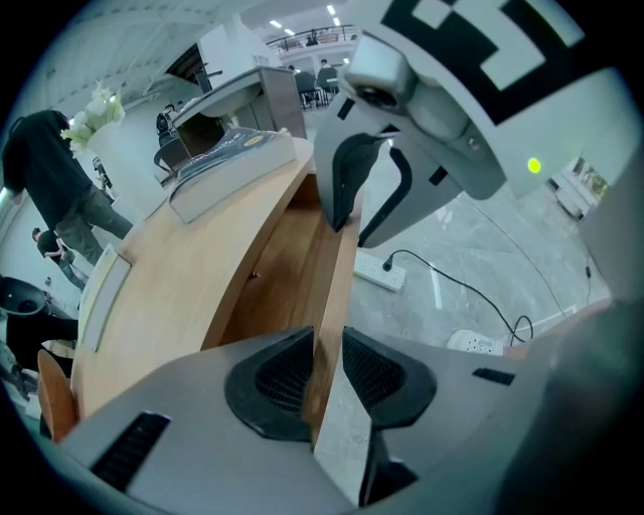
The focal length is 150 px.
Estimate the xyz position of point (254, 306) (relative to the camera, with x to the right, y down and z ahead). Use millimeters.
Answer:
(-90, 64, 174)

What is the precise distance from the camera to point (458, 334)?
0.386 metres

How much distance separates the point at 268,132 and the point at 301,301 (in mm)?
264

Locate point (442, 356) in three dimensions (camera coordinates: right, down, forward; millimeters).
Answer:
(378, 331, 370)

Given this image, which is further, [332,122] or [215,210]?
[215,210]

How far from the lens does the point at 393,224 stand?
10.4 centimetres

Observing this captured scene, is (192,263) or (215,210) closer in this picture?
(192,263)

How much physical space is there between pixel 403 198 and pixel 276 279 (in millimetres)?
171

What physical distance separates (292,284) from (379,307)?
0.416 m

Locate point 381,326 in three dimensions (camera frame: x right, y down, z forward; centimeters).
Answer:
(18.5, 23.8, 46.5)

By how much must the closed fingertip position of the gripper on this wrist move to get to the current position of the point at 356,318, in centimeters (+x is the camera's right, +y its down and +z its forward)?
(9.6, 16.3, 38.4)

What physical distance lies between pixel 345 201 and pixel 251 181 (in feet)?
0.453

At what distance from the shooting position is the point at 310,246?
221 mm

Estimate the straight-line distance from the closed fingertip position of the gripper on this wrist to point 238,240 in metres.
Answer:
0.105

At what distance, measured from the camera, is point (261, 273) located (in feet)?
0.659

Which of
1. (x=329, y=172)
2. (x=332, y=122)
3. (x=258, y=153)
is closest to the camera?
(x=332, y=122)

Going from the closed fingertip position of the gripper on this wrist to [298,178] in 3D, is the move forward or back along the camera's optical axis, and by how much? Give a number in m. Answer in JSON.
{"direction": "forward", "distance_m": 0.067}

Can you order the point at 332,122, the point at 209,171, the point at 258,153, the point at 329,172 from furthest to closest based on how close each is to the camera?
the point at 258,153 → the point at 209,171 → the point at 329,172 → the point at 332,122

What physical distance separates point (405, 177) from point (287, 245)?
7.21 inches

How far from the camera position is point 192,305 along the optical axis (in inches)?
3.45

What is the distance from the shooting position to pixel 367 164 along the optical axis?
0.126 meters

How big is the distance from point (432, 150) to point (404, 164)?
18 mm

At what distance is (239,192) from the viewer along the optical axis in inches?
6.64

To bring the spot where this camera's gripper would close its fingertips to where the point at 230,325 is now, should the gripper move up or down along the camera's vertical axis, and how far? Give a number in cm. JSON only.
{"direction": "down", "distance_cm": 3.3}

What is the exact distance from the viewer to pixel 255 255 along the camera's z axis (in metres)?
0.120

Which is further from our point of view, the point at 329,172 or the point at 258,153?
the point at 258,153

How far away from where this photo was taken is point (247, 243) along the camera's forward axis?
0.376 feet
